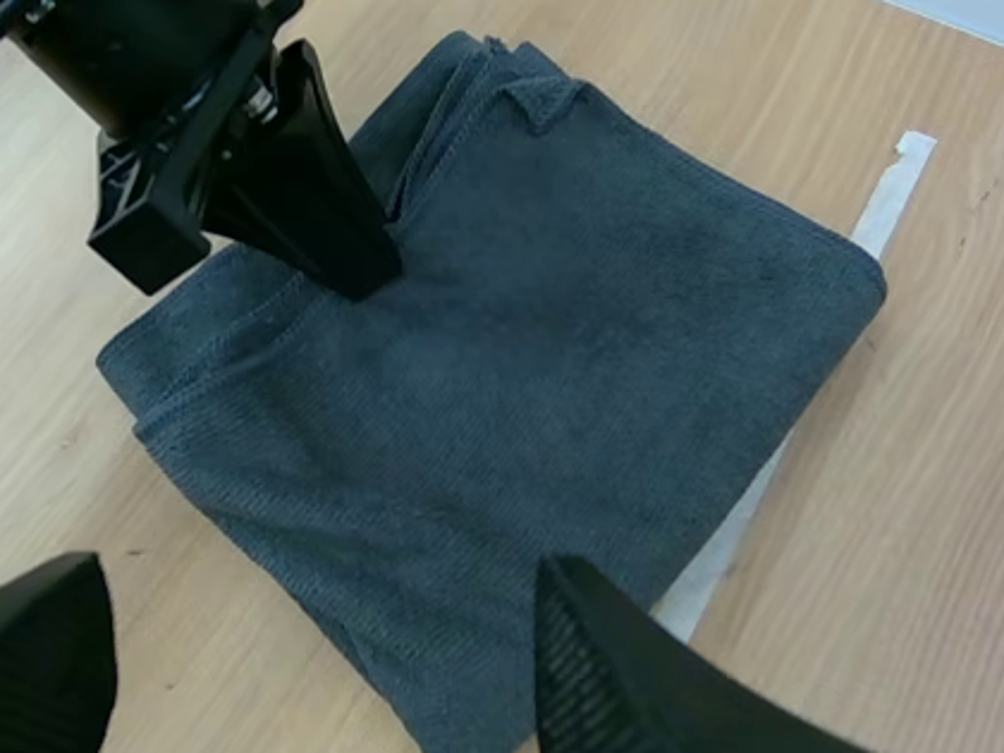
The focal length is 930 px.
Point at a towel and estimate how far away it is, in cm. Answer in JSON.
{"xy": [613, 338], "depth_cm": 30.8}
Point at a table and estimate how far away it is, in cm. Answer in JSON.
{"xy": [995, 481], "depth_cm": 30.0}
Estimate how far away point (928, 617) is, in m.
0.284
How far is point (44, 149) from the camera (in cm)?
37.7
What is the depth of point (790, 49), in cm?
37.5
